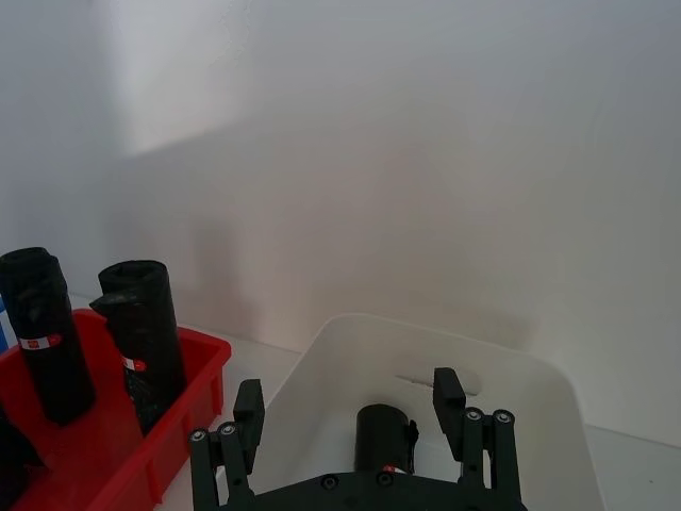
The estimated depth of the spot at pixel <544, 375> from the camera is 31.8 cm.
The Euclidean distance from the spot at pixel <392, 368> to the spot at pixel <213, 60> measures 32.6 cm.
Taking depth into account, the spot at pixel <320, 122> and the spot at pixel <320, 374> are 22.1 cm apart.
